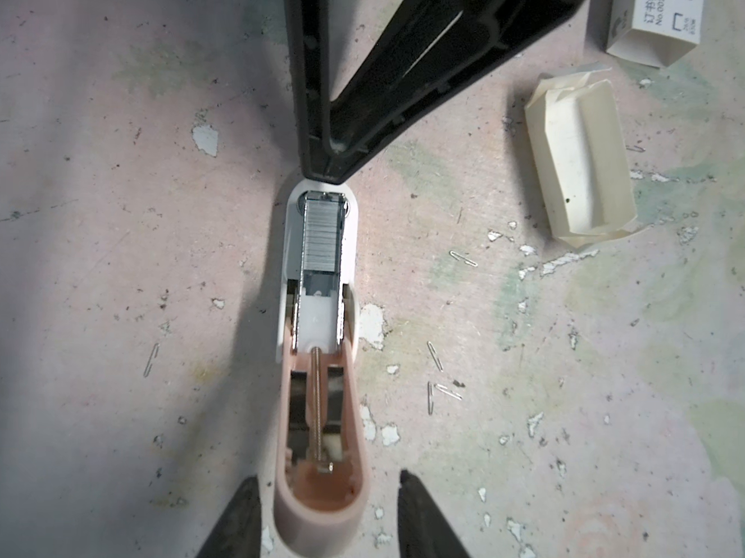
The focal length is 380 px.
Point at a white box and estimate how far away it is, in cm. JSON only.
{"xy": [572, 118], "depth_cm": 16.1}
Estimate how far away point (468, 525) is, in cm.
15.6
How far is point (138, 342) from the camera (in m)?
0.143
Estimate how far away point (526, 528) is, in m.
0.159
